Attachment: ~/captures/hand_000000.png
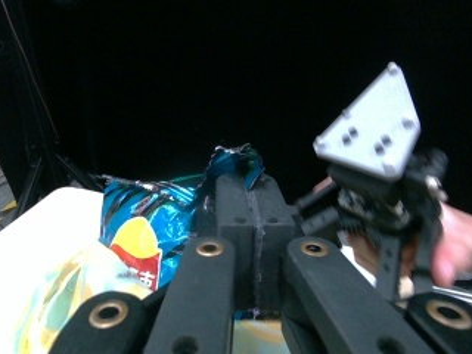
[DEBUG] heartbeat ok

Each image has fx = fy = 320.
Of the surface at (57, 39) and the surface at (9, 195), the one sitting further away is the surface at (9, 195).
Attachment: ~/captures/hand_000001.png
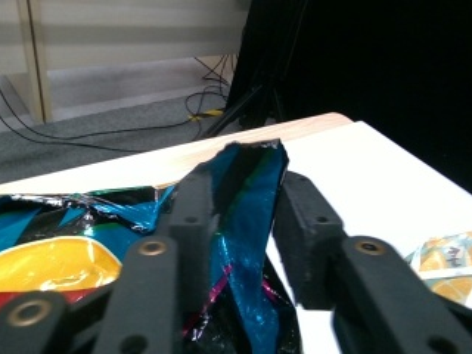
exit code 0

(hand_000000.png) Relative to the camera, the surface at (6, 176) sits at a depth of 1.25 m.
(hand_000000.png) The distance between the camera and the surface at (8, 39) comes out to 1.09 m.
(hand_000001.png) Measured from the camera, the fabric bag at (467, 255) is 0.25 m away.
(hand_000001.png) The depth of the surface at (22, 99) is 1.30 m.
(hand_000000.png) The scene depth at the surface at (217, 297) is 0.06 m.
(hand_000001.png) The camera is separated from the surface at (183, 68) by 2.08 m.
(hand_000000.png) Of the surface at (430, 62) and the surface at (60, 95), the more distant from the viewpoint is the surface at (60, 95).
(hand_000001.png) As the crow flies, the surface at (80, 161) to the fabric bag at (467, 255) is 1.28 m.
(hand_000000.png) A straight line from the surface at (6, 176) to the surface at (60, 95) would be 0.41 m long.
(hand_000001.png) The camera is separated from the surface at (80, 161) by 1.25 m.
